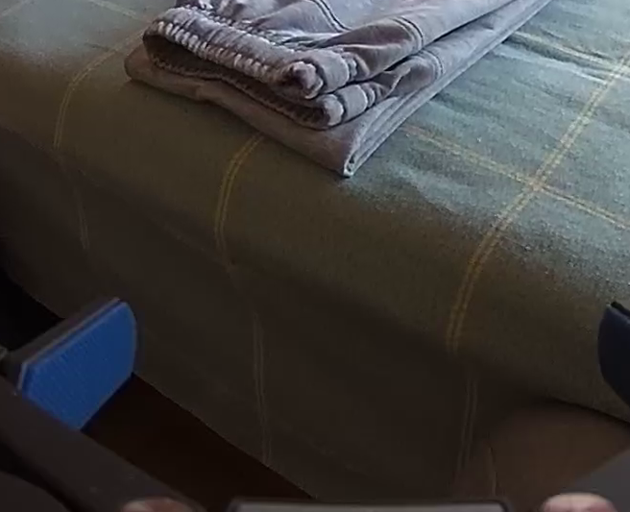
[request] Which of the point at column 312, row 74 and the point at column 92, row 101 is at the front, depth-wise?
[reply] The point at column 312, row 74
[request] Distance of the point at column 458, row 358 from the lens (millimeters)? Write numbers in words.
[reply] Three hundred fifty-nine millimetres
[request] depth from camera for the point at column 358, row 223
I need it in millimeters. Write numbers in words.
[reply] Three hundred seventy-six millimetres
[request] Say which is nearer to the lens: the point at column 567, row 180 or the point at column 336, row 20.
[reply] The point at column 567, row 180
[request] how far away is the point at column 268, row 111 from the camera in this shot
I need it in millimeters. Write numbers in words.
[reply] Four hundred four millimetres
